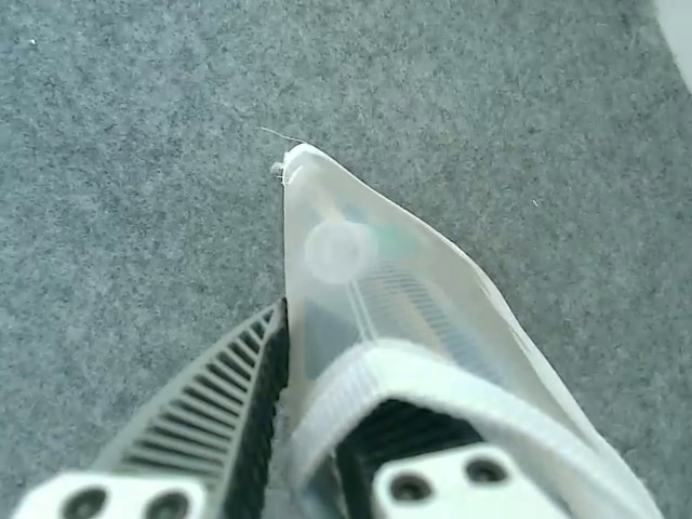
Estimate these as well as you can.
Looking through the camera, the point at (647, 25) is about 36.2 centimetres away.
Looking through the camera, the point at (524, 241) is about 32.6 centimetres away.
Looking through the camera, the point at (129, 37) is about 26.3 centimetres away.
Looking through the camera, the point at (396, 146) is about 30.1 centimetres away.
Looking through the camera, the point at (473, 434) is about 8.9 centimetres away.
Looking through the camera, the point at (217, 438) is about 8.6 centimetres away.
In camera coordinates, the point at (647, 96) has a depth of 36.0 centimetres.
